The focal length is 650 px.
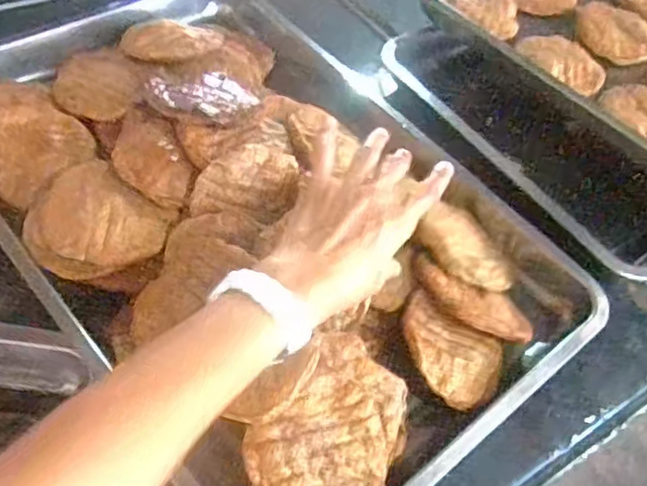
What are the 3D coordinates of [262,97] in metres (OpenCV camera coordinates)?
(-0.063, -0.149, 0.675)

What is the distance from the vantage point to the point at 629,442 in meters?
1.459

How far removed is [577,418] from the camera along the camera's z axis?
54.9cm

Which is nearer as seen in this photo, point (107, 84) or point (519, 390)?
point (519, 390)

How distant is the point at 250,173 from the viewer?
557 mm

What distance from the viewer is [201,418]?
309mm

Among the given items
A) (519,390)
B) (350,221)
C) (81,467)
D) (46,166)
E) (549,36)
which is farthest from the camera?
(549,36)

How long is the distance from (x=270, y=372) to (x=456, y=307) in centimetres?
16.2

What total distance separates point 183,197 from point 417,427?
0.905ft

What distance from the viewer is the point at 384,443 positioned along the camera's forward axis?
455 millimetres

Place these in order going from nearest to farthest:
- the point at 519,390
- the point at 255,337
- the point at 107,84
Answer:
the point at 255,337 → the point at 519,390 → the point at 107,84

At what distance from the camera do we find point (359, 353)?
1.591ft

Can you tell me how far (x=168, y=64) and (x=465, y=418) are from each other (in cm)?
45.2

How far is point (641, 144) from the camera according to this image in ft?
2.190

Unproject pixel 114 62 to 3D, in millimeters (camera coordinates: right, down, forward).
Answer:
(-213, -182, 667)

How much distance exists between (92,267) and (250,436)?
0.628 ft

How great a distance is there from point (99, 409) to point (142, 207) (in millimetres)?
295

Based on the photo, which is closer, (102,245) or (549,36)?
(102,245)

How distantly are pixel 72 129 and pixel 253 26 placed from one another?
0.860ft

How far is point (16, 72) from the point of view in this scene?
26.19 inches

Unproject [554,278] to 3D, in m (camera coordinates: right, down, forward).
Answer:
(0.213, 0.033, 0.594)

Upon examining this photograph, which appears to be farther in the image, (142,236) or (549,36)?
(549,36)

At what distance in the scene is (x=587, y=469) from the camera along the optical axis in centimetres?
142.7
